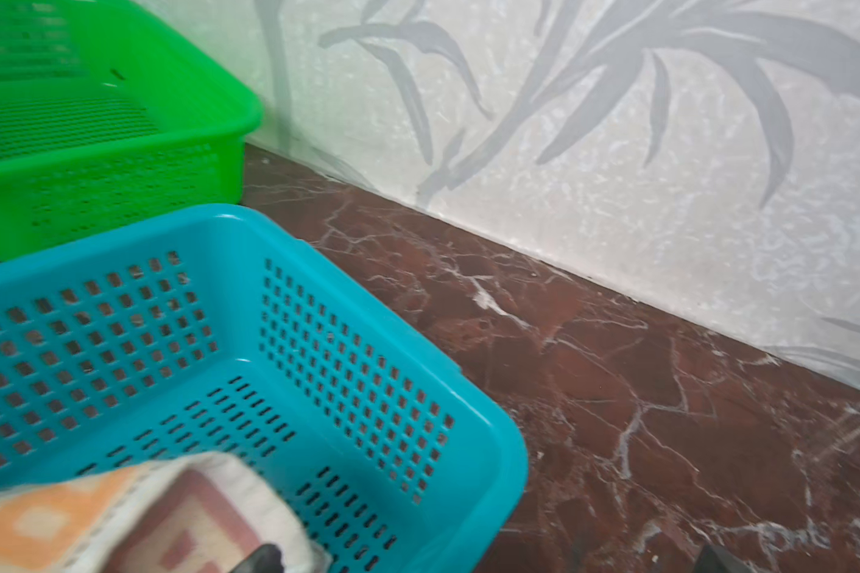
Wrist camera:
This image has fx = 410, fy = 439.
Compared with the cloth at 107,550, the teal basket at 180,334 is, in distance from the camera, farther.
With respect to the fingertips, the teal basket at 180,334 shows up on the left side of the frame.
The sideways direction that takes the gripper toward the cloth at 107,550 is left.
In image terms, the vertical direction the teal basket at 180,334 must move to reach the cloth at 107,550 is down.
